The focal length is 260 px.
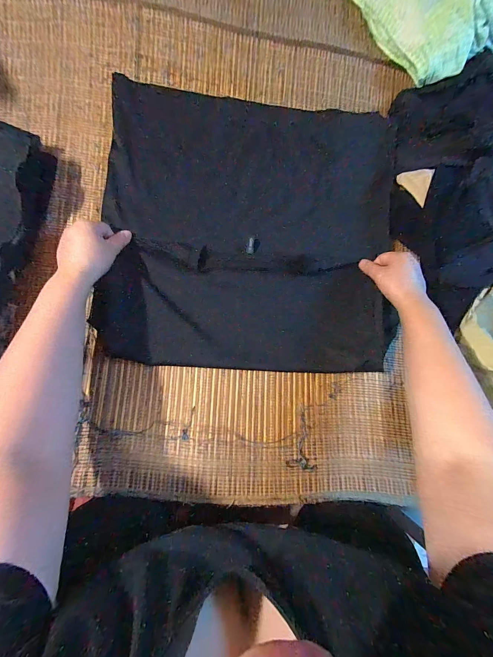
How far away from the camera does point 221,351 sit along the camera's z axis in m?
0.404

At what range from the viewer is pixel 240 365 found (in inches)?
15.95

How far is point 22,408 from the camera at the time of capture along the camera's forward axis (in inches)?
9.91

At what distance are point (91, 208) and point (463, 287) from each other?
607 millimetres

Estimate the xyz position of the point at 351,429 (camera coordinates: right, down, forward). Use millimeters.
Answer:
(162, 156, 400)

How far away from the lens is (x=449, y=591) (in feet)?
0.736

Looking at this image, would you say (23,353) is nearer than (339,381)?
Yes

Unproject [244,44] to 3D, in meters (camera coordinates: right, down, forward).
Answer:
(-0.003, -0.474, 0.434)

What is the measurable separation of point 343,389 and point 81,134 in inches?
22.91

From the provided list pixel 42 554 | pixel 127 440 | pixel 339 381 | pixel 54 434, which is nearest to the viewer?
pixel 42 554

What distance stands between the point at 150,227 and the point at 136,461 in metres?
0.346

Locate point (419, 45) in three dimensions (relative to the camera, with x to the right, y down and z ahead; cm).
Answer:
(28.5, -46.8, 42.9)

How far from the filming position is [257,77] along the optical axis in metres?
0.439

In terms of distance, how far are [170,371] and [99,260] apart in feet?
0.599

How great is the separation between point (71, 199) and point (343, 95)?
496 mm

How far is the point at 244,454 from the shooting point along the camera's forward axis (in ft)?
1.244

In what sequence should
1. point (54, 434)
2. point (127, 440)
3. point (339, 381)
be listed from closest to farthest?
point (54, 434) → point (127, 440) → point (339, 381)

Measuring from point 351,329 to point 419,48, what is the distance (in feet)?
1.570

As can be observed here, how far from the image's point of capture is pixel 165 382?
1.280ft

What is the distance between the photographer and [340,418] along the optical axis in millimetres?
403

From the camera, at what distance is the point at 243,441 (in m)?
0.383

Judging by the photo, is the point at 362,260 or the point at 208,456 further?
the point at 362,260

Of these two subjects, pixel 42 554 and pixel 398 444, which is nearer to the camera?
pixel 42 554
